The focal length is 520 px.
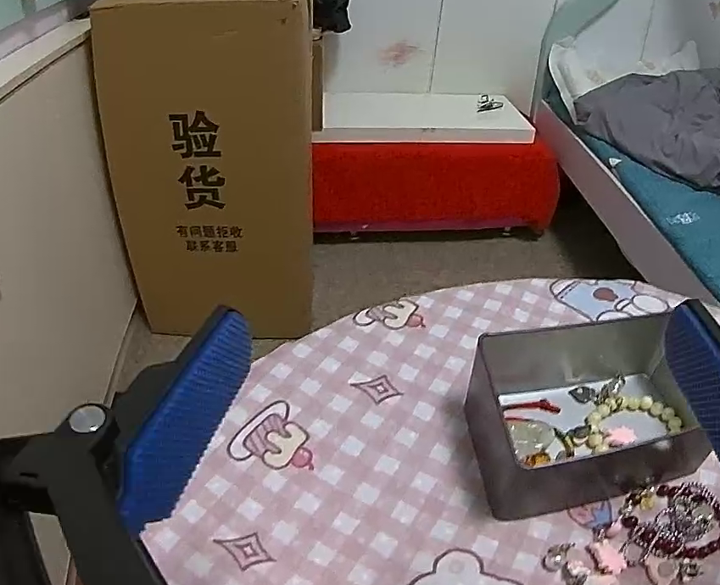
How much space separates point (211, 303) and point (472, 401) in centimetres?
104.9

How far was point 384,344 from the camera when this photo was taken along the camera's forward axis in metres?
0.383

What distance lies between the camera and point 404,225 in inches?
62.13

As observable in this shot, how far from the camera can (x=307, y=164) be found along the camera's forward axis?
1.089 metres

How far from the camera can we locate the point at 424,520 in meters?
0.280

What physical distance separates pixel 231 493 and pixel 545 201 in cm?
148.3

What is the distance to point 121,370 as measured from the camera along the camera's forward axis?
3.850ft

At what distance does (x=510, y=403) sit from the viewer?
13.26 inches

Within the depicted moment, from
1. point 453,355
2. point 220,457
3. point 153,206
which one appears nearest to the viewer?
point 220,457

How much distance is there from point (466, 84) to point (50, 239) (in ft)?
4.539

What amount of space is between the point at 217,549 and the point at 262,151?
0.877 meters

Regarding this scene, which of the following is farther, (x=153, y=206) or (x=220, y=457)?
(x=153, y=206)

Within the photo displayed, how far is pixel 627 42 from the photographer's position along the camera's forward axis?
5.002 feet

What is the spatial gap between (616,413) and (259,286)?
3.337 ft

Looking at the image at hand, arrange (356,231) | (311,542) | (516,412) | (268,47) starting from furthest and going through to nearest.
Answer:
(356,231) → (268,47) → (516,412) → (311,542)

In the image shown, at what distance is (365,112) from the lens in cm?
150.9

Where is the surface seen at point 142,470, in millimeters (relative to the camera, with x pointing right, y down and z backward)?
(-36, 30, -77)

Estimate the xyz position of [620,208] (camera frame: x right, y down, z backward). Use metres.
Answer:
(0.653, -0.195, -1.194)

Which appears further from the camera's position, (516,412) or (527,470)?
(516,412)

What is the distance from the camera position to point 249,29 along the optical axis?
842 mm

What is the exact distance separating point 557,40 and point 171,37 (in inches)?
50.39

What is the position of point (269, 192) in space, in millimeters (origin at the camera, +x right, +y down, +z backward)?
(-194, -203, -1086)
